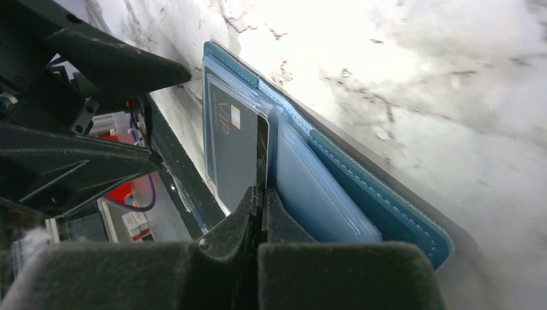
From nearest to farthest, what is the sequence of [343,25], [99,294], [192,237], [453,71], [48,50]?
[99,294]
[453,71]
[343,25]
[48,50]
[192,237]

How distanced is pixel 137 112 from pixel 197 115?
213 mm

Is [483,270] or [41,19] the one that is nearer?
[483,270]

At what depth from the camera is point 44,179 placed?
0.533 ft

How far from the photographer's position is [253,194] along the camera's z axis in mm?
126

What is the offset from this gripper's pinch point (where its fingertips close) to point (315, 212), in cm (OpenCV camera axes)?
(2.2, 0.4, -3.6)

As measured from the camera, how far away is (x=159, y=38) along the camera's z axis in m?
0.244

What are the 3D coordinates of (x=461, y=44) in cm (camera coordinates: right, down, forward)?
(4.4, -2.6, 6.5)

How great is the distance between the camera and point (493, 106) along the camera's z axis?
63 mm

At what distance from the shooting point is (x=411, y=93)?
0.078 metres

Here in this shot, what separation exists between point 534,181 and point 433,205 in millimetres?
25

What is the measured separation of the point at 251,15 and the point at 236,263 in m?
0.113

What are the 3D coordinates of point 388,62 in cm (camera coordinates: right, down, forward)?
(3.3, -2.7, 8.1)

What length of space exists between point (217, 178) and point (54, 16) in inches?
5.75

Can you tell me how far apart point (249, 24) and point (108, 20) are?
399 mm

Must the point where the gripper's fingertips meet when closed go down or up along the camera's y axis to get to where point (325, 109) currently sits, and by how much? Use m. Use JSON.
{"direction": "up", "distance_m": 0.037}

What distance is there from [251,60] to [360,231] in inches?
3.68

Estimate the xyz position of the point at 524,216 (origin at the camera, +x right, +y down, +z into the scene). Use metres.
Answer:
(0.058, 0.014, 0.064)

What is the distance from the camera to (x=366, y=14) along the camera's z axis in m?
0.082

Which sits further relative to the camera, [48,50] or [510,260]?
[48,50]

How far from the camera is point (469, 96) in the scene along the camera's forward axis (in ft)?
0.218

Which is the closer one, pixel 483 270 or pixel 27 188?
pixel 483 270

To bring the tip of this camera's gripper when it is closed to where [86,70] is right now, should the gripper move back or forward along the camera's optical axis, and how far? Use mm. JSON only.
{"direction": "forward", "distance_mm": 50}

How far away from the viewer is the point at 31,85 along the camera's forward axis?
0.597 ft

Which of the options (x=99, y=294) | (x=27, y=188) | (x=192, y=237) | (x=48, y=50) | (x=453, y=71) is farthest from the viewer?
(x=192, y=237)

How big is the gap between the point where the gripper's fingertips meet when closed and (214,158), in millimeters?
58

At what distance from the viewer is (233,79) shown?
145 mm
